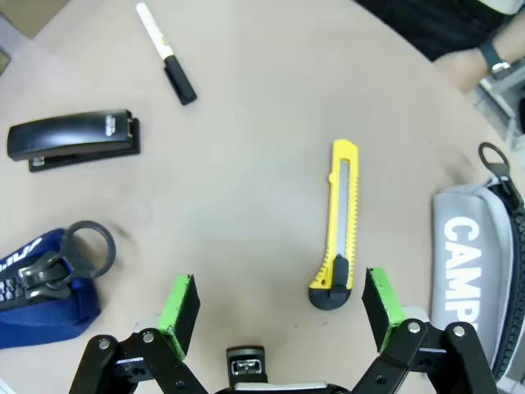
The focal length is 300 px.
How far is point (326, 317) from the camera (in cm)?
24.7
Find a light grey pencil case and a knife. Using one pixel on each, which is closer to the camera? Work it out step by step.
Light grey pencil case: at (480, 263), depth ~ 22.3 cm
Knife: at (340, 222), depth ~ 25.1 cm
Compare the depths: 22.3 < 25.1
Closer to the camera: light grey pencil case
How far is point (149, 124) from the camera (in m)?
0.24
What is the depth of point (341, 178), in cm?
25.6
